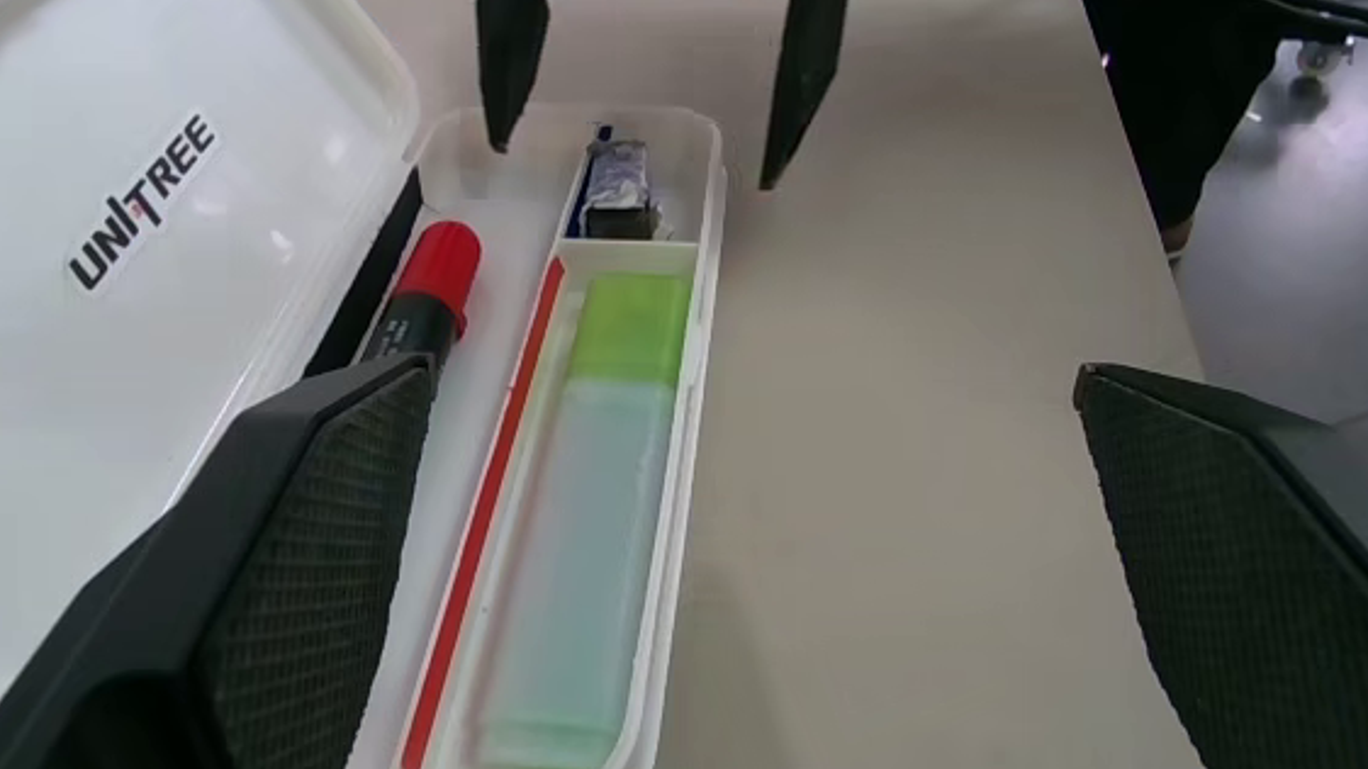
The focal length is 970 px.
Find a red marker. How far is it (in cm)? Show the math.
Pixel: (427, 312)
Edges: (398, 284), (464, 315)
Span in pixels = sqrt((464 - 398)^2 + (315 - 284)^2) = 73 px
True span: about 1.9 cm
Depth = focal length * true span / span in pixels = 970 * 1.9 / 73 = 25.2 cm
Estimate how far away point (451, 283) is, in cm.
24.8
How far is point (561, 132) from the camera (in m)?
0.295
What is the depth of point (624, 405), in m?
0.222
